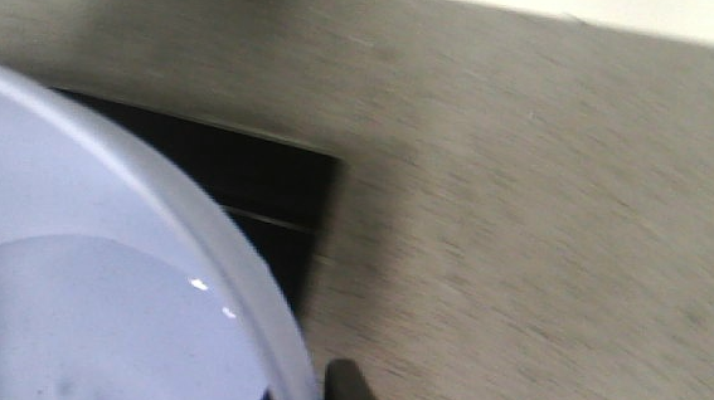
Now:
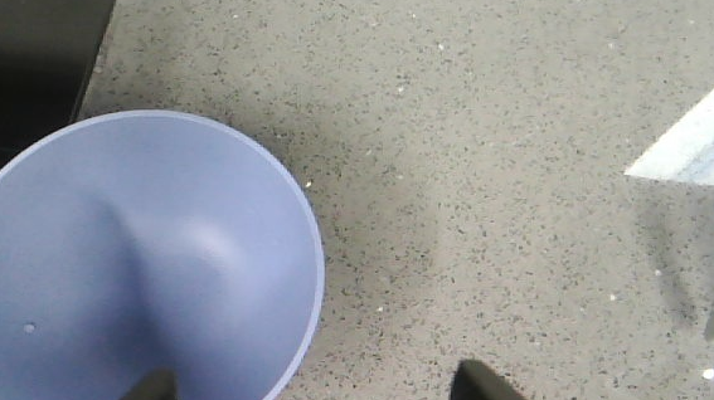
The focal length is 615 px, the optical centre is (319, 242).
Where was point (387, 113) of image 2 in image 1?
[669, 366]
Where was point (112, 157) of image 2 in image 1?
out of view
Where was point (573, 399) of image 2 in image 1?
out of view
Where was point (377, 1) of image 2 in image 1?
[668, 197]
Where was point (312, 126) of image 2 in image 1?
[568, 370]
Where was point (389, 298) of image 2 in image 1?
out of view
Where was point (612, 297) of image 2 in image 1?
out of view
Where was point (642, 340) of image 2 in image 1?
out of view
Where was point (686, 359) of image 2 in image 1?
out of view
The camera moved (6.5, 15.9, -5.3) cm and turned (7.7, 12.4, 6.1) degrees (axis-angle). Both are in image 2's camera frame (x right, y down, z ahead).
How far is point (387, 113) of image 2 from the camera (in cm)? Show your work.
Same point in image 1: (669, 366)
Lens distortion: small
Without the rotation = (669, 366) rotated by (-7.7, -12.4, -6.1) degrees = (532, 410)
Disparity in y = 410 - 113 = 297 px
Pixels from centre = 410 - 242 = 168 px
Depth = (focal length × move down - pixels from centre × move ahead) / disparity = (615 × 15.9 - 168 × (-5.3)) / 297 = (9778.5 - (-890.4)) / 297 = 10668.9 / 297 = 35.9 cm
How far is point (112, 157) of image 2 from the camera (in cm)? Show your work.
Same point in image 1: out of view, so can't triangulate
Depth by eye ≈ 28.8 cm
